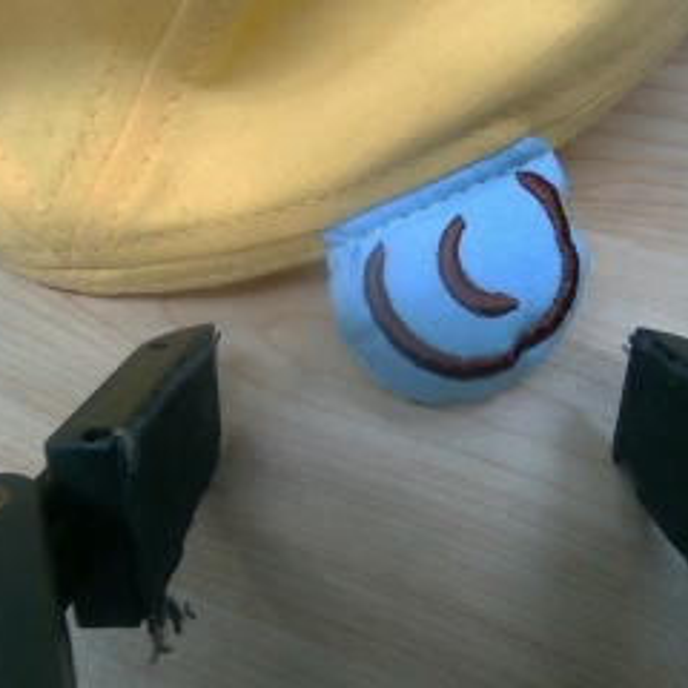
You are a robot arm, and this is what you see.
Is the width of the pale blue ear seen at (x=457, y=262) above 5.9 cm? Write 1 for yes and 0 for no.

0

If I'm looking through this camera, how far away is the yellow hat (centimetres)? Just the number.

10.3

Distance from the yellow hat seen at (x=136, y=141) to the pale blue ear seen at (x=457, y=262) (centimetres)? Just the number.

5.7

